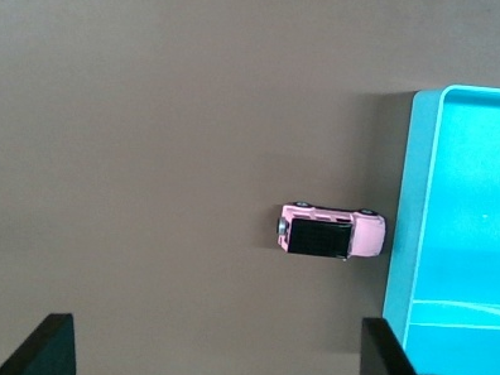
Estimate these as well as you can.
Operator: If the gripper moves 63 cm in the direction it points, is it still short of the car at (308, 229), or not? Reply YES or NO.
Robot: NO.
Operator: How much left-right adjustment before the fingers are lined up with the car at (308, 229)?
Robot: 76 mm right, approximately.
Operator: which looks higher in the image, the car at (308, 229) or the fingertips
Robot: In the image, the car at (308, 229) appears higher than the fingertips.
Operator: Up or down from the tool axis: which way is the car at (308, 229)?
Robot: You'd move down.
